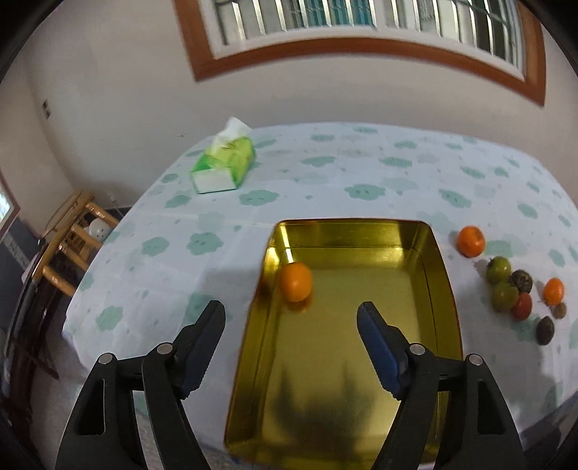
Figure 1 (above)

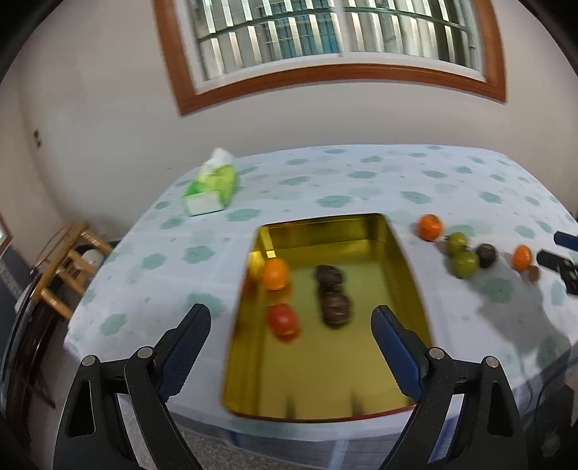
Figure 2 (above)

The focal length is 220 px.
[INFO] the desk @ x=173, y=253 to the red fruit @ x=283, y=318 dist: 27.1 cm
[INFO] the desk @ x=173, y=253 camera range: 37.5 cm
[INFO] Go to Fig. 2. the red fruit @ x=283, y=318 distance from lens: 21.5 cm
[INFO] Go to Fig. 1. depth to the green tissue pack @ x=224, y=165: 36.9 cm
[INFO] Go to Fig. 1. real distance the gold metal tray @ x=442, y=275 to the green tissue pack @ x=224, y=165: 37.0 cm
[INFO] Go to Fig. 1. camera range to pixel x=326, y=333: 20.0 cm
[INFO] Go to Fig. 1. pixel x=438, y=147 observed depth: 41.7 cm
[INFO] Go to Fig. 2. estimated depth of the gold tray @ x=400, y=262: 22.7 cm
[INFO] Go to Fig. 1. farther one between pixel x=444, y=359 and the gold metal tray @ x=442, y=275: the gold metal tray @ x=442, y=275
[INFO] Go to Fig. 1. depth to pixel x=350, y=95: 63.9 cm
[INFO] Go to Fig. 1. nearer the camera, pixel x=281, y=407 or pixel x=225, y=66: pixel x=281, y=407
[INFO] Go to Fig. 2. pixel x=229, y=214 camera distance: 43.7 cm
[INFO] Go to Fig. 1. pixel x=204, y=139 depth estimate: 65.7 cm
